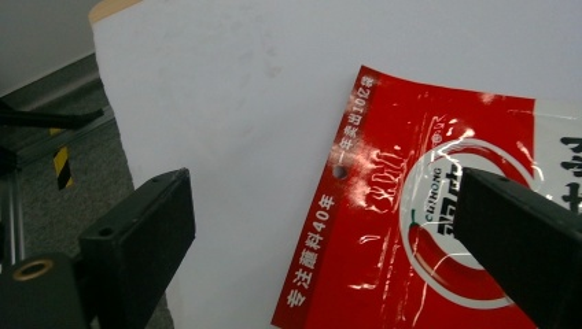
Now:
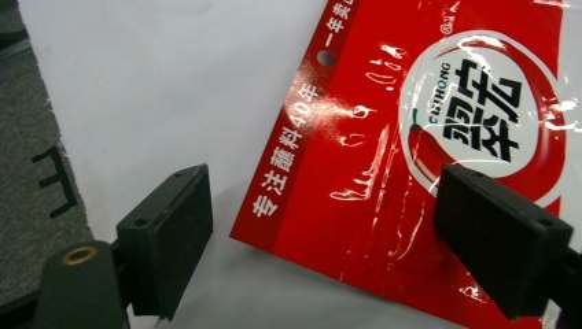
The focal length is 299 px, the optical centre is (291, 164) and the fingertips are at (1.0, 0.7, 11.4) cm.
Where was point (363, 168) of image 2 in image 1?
[372, 262]
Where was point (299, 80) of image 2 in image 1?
[320, 191]
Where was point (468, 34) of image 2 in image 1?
[456, 142]
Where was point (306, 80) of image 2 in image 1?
[325, 191]
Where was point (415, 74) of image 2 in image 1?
[411, 180]
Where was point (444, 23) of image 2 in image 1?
[435, 134]
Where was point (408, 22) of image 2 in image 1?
[406, 134]
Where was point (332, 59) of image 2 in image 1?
[345, 171]
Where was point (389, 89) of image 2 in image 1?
[391, 193]
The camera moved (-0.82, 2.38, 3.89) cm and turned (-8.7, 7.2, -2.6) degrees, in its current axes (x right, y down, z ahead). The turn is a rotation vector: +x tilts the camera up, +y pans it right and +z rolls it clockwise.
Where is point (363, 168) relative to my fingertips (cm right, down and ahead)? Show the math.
Same point in image 1: (372, 262)
Lens distortion: small
With the camera's turn undone = (372, 262) rotated by (8.7, -7.2, 2.6) degrees = (327, 214)
Shift in y = 214 - 168 = 46 px
Pixels from centre = 214 - 164 = 50 px
Depth = (focal length * move down - pixels from centre * move ahead) / shift = (299 * 2.38 - 50 * 3.89) / 46 = (711.62 - 194.5) / 46 = 517.12 / 46 = 11.2 cm
Right of the camera = (x - centre x) * depth / focal length = (363 - 291) * 11.2 / 299 = 2.7 cm
Down from the camera = (y - centre y) * depth / focal length = (168 - 164) * 11.2 / 299 = 0.1 cm
Offset = (right, down, depth) - fingertips = (2.7, 0.1, 11.2) - (1.0, 0.7, 11.4) = (1.7, -0.6, -0.2) cm
Would the fingertips close on that exact spot? yes
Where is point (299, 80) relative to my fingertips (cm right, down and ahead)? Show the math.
Same point in image 1: (320, 191)
Lens distortion: small
With the camera's turn undone = (320, 191) rotated by (8.7, -7.2, 2.6) degrees = (282, 146)
Shift in y = 146 - 80 = 66 px
Pixels from centre = 146 - 164 = -18 px
Depth = (focal length * move down - pixels from centre * move ahead) / shift = (299 * 2.38 - (-18) * 3.89) / 66 = (711.62 - (-70.02)) / 66 = 781.64 / 66 = 11.8 cm
Right of the camera = (x - centre x) * depth / focal length = (299 - 291) * 11.8 / 299 = 0.3 cm
Down from the camera = (y - centre y) * depth / focal length = (80 - 164) * 11.8 / 299 = -3.3 cm
Offset = (right, down, depth) - fingertips = (0.3, -3.3, 11.8) - (1.0, 0.7, 11.4) = (-0.7, -4.0, 0.4) cm
Would the fingertips close on that exact spot? no
